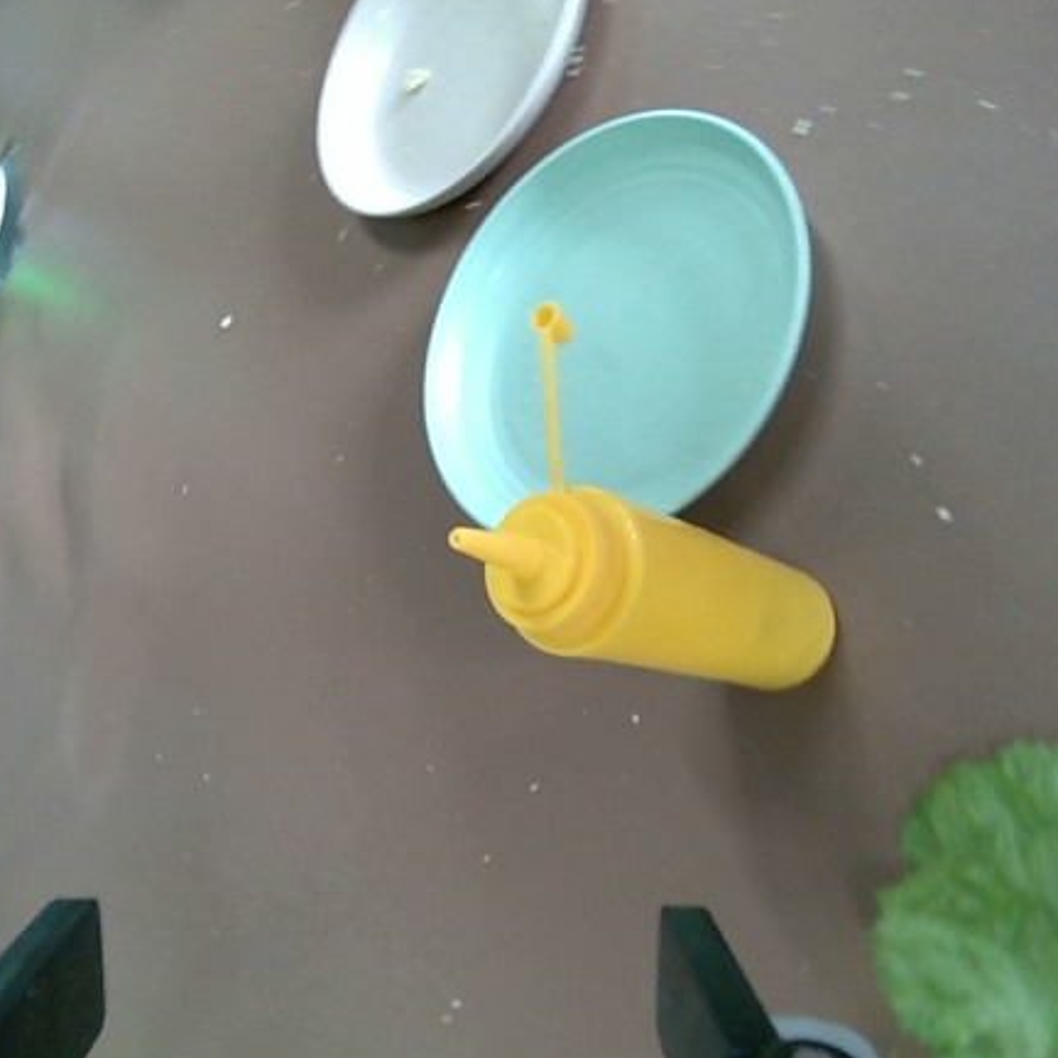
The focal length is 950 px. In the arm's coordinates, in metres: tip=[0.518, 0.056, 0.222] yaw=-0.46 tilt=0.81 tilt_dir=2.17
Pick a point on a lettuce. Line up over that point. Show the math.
Lettuce: at (1051, 934)
Going straight down, the gripper lands at: (860, 866)
Gap right in the image ≈ 0.056 m
Gap up in the image ≈ -0.019 m
Image right, in the arm's axes = (cos(yaw), sin(yaw)) = (cos(-0.46), sin(-0.46)) = (0.896, -0.444)
Image up, in the arm's axes = (-sin(yaw), cos(yaw)) = (0.444, 0.896)
Move = gap right × image right + gap up × image up = 0.056 × (0.896, -0.444) + (-0.019) × (0.444, 0.896) = (0.042, -0.042) m
New position = tip + move = (0.518, 0.056) + (0.042, -0.042) = (0.560, 0.014) m
Distance to move = √(0.042² + (-0.042)²) = 0.059 m
Lined up before moving (within 0.02 m)? 0.059 ≥ 0.02, so no
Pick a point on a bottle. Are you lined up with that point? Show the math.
Bottle: at (596, 576)
Going straight down, the gripper lands at: (860, 866)
Gap right in the image ≈ -0.006 m
Gap up in the image ≈ 0.077 m
Image right, in the arm's axes = (cos(yaw), sin(yaw)) = (cos(-0.46), sin(-0.46)) = (0.896, -0.444)
Image up, in the arm's axes = (-sin(yaw), cos(yaw)) = (0.444, 0.896)
Move = gap right × image right + gap up × image up = -0.006 × (0.896, -0.444) + 0.077 × (0.444, 0.896) = (0.029, 0.072) m
New position = tip + move = (0.518, 0.056) + (0.029, 0.072) = (0.547, 0.128) m
Distance to move = √(0.029² + 0.072²) = 0.078 m
Lined up (within 0.02 m)? 0.078 ≥ 0.02, so no
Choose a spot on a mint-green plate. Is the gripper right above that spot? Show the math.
Mint-green plate: at (660, 224)
Going straight down, the gripper lands at: (860, 866)
Gap right in the image ≈ -0.053 m
Gap up in the image ≈ 0.275 m
Image right, in the arm's axes = (cos(yaw), sin(yaw)) = (cos(-0.46), sin(-0.46)) = (0.896, -0.444)
Image up, in the arm's axes = (-sin(yaw), cos(yaw)) = (0.444, 0.896)
Move = gap right × image right + gap up × image up = -0.053 × (0.896, -0.444) + 0.275 × (0.444, 0.896) = (0.075, 0.270) m
New position = tip + move = (0.518, 0.056) + (0.075, 0.270) = (0.593, 0.326) m
Distance to move = √(0.075² + 0.270²) = 0.280 m
Lined up (within 0.02 m)? 0.280 ≥ 0.02, so no
